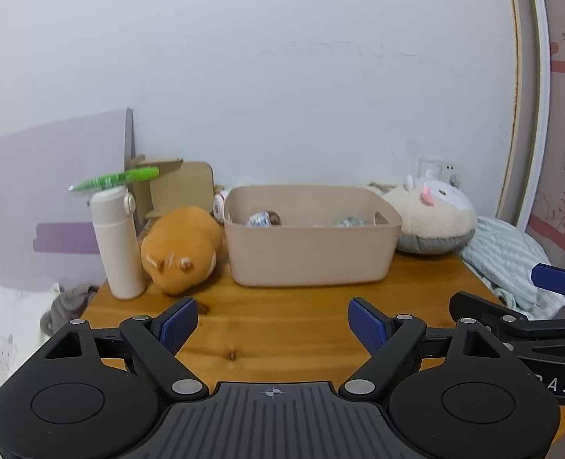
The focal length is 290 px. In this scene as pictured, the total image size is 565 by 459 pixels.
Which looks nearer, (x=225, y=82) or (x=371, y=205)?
(x=371, y=205)

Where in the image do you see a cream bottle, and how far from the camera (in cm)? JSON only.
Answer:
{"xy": [116, 242], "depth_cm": 37.5}

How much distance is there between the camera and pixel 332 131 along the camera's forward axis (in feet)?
2.354

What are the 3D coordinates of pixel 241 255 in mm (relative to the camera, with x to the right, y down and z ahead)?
(-62, 39, 433)

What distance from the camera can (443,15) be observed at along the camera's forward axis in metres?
0.573

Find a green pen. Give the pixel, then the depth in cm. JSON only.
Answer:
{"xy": [116, 179], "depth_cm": 36.0}

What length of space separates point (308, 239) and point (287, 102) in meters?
0.419

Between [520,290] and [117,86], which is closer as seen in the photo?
[520,290]

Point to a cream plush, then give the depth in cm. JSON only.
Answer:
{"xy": [431, 221], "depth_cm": 51.0}

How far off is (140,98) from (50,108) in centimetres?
31.8

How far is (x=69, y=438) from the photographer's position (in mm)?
35

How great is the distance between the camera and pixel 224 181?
0.755 meters

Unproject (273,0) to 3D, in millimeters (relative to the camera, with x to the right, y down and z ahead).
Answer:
(-18, -566, 561)

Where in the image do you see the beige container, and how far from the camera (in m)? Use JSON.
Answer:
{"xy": [309, 245], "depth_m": 0.426}

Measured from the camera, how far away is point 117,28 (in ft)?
1.783

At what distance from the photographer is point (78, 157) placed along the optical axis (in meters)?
0.620

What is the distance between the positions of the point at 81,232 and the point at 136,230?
0.176 meters

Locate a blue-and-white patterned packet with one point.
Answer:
(257, 218)

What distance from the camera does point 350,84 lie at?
0.668 metres

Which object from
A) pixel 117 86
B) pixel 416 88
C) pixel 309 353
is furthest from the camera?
pixel 416 88

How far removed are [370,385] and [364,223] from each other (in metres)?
0.546

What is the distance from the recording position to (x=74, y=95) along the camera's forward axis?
1.981 ft

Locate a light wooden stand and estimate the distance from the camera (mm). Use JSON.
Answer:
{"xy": [181, 182], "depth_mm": 691}
